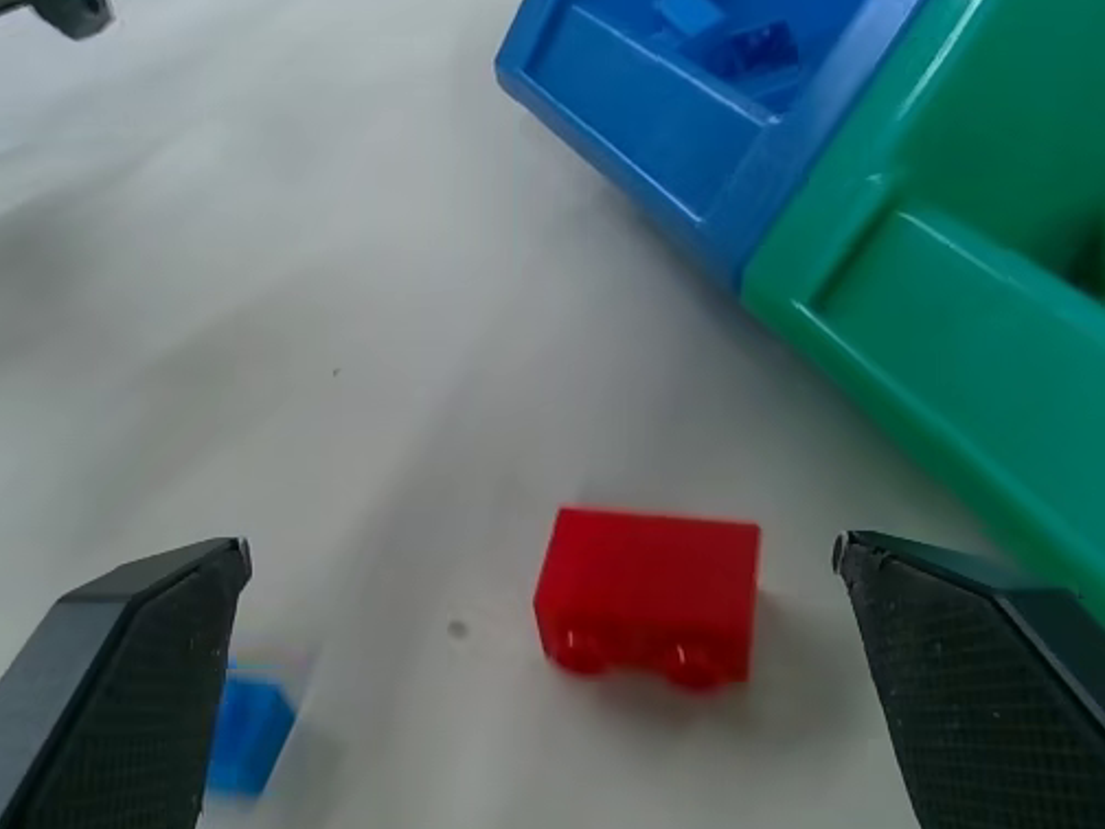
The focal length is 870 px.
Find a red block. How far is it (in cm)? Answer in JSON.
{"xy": [652, 593], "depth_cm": 12.0}
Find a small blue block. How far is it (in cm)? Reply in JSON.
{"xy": [251, 718], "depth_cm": 13.1}
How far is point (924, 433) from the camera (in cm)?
11.0
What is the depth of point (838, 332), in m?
0.12
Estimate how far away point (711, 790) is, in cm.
11.5
